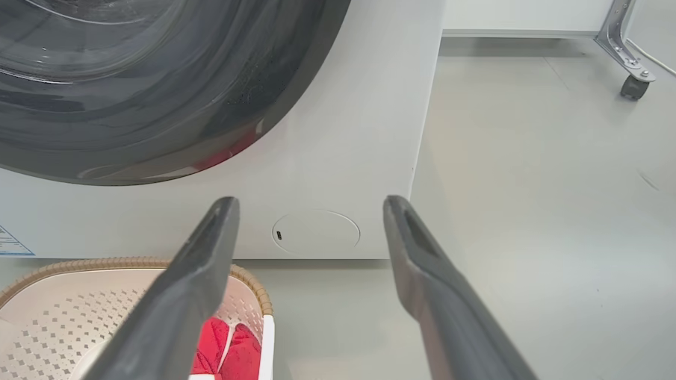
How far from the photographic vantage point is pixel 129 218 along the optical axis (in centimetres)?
43.7

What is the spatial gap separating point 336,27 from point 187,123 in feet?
0.493

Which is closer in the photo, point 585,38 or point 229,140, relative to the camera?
point 229,140

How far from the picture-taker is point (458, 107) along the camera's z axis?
2.690 feet

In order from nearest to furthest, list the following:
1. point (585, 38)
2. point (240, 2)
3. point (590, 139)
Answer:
point (240, 2), point (590, 139), point (585, 38)

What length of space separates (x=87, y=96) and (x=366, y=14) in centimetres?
25.6

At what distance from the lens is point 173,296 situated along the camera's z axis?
0.075 m

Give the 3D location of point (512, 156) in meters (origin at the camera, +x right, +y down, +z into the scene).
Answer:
(0.317, -0.062, 0.685)

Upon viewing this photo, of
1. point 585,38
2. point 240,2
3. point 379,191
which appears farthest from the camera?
point 585,38

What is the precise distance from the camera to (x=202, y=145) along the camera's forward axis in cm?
33.2

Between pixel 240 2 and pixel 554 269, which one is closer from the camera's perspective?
pixel 240 2

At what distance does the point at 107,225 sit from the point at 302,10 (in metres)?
0.360

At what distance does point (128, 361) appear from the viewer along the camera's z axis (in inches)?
2.34

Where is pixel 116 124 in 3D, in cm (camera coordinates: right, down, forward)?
(-19.9, -5.9, 32.5)

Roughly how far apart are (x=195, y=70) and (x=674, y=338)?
59.4cm

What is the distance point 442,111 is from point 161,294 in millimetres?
803

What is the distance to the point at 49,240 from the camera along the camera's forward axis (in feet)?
1.538

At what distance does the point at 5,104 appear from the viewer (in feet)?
1.074

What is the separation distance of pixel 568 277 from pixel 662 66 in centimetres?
73.1

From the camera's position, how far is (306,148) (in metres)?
0.376

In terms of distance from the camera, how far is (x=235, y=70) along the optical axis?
29.5cm

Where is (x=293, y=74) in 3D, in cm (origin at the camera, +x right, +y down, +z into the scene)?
(-3.6, -9.4, 30.1)

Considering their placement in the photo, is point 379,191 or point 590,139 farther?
point 590,139
